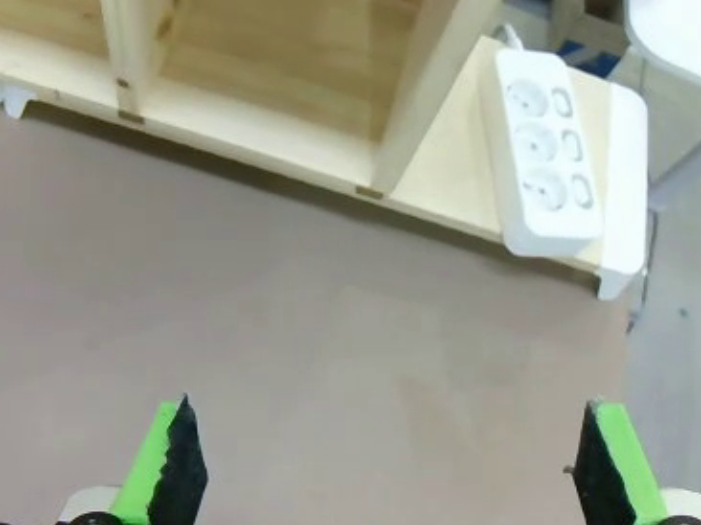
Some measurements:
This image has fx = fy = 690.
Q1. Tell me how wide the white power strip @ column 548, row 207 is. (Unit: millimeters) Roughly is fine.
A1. 81

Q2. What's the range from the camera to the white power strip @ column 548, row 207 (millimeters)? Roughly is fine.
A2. 514

